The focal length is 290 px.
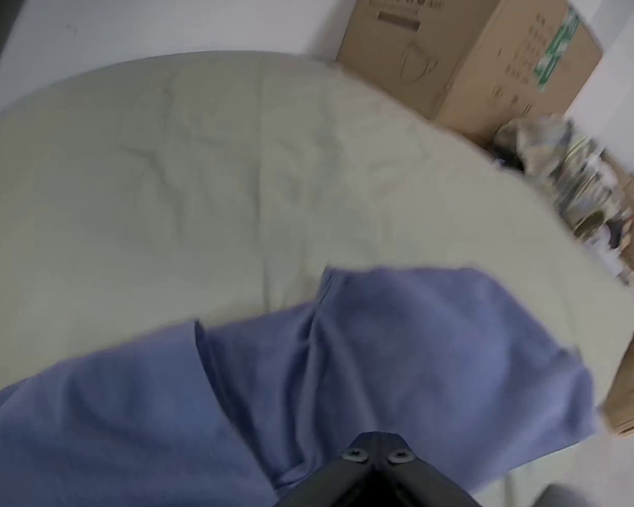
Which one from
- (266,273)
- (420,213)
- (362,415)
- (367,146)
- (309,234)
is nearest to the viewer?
(362,415)

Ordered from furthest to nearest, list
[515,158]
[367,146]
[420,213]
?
[515,158], [367,146], [420,213]

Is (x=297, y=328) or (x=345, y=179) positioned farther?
(x=345, y=179)

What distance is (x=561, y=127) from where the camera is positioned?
507 mm

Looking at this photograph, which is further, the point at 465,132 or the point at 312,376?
the point at 465,132

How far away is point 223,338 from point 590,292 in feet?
1.664

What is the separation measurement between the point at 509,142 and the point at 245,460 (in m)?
0.832

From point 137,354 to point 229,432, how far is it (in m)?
0.065

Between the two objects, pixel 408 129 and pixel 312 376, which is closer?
pixel 312 376

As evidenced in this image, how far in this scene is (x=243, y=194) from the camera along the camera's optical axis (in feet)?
0.846

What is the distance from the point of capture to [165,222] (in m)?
0.219

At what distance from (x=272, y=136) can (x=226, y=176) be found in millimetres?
107

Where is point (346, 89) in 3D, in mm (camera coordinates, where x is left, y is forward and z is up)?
(-48, 612, 379)

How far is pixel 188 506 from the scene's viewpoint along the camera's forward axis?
0.299 feet

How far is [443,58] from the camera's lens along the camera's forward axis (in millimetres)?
548

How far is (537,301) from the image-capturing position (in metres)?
0.262

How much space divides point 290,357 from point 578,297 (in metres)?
0.408

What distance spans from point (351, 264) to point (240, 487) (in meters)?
0.169

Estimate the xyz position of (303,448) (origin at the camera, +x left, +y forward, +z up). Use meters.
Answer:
(0.011, 0.120, -0.092)

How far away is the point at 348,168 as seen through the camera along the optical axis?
330 mm

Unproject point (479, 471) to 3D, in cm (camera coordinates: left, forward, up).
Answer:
(-8.7, 11.2, -12.1)

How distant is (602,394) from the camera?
0.631ft

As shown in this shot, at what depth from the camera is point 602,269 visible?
1.282ft
